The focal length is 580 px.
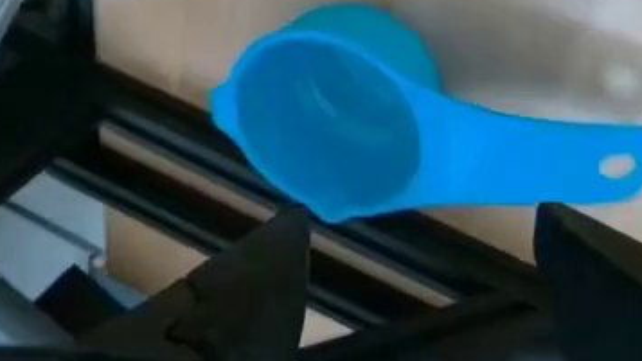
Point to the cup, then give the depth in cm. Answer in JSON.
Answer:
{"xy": [380, 151], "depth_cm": 20.7}

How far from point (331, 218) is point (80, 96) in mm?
136

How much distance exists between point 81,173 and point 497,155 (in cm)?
20.5

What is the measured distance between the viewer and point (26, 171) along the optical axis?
248mm

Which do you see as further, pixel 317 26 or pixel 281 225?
pixel 317 26

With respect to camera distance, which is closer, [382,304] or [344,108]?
[344,108]

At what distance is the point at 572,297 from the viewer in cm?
8.9

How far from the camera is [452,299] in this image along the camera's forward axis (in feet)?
0.77

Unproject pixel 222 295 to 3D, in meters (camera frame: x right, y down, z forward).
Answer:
(-0.011, 0.013, 0.071)

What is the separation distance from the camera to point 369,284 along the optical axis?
26.2 centimetres

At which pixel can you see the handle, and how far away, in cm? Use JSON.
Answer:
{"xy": [560, 160], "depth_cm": 16.2}

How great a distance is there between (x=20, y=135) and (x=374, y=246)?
15.0 centimetres

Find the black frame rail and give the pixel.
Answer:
[324, 232]

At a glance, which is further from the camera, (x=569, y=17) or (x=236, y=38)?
(x=236, y=38)

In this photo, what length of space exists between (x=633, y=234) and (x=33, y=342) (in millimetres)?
300

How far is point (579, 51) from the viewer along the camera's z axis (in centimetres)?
17.6

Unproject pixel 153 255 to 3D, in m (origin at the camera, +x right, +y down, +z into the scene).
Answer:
(-0.091, 0.041, 0.332)

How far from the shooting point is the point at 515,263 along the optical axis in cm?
23.2

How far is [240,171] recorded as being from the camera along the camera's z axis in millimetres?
250

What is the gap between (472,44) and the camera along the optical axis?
7.52 inches
